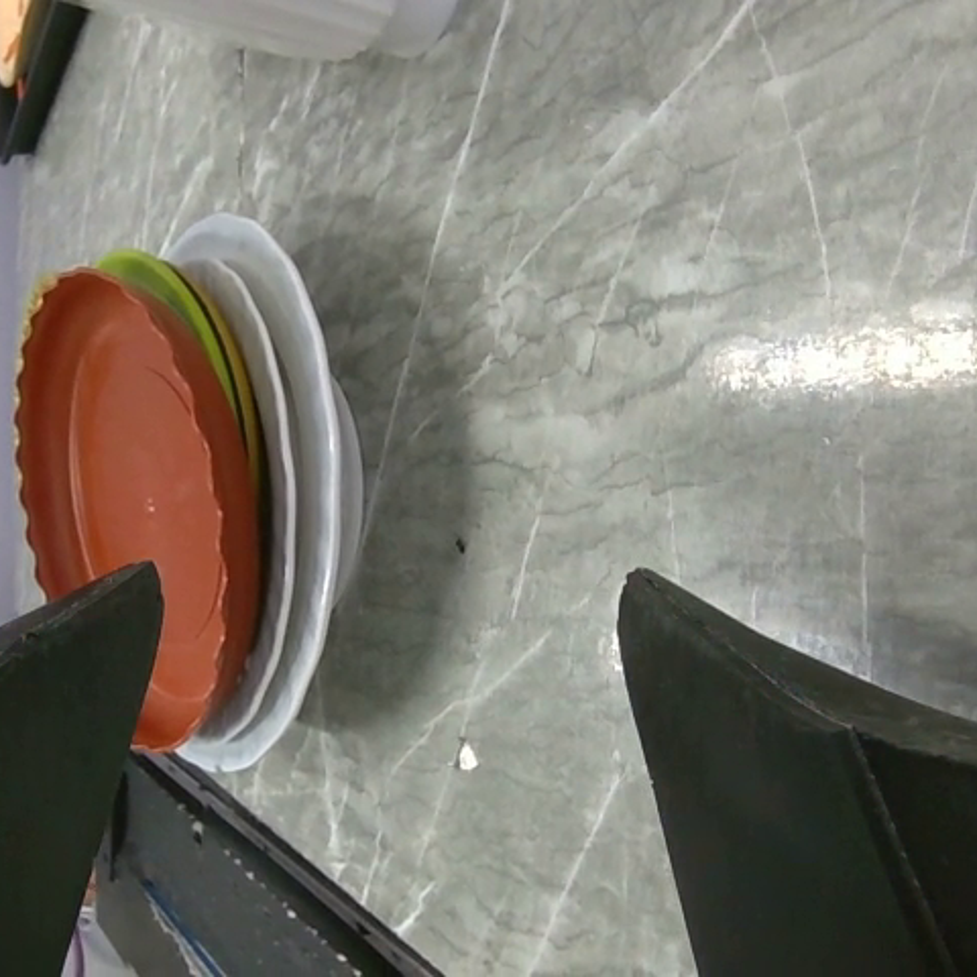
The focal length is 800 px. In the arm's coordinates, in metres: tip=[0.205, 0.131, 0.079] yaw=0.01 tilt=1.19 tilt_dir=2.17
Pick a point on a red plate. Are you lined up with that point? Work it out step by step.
Red plate: pixel (133, 458)
Spot straight below the gripper: (646, 561)
Error right in the picture ≈ -0.191 m
Error up in the picture ≈ 0.029 m
Picture right, in the arm's axes = (cos(yaw), sin(yaw)) = (cos(0.01), sin(0.01)) = (1.000, 0.010)
Picture up, in the arm's axes = (-sin(yaw), cos(yaw)) = (-0.010, 1.000)
Move = error right * picture right + error up * picture up = -0.191 * (1.000, 0.010) + 0.029 * (-0.010, 1.000) = (-0.191, 0.027) m
New position = tip + move = (0.205, 0.131) + (-0.191, 0.027) = (0.014, 0.158) m
Length of the move = sqrt((-0.191)^2 + 0.027^2) = 0.193 m
Lined up (within 0.02 m)? 0.193 >= 0.02, so no
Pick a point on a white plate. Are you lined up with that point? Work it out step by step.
White plate: pixel (226, 239)
Spot straight below the gripper: (646, 561)
Error right in the picture ≈ -0.150 m
Error up in the picture ≈ 0.108 m
Picture right, in the arm's axes = (cos(yaw), sin(yaw)) = (cos(0.01), sin(0.01)) = (1.000, 0.010)
Picture up, in the arm's axes = (-sin(yaw), cos(yaw)) = (-0.010, 1.000)
Move = error right * picture right + error up * picture up = -0.150 * (1.000, 0.010) + 0.108 * (-0.010, 1.000) = (-0.151, 0.106) m
New position = tip + move = (0.205, 0.131) + (-0.151, 0.106) = (0.054, 0.237) m
Length of the move = sqrt((-0.151)^2 + 0.106^2) = 0.184 m
Lined up (within 0.02 m)? 0.184 >= 0.02, so no
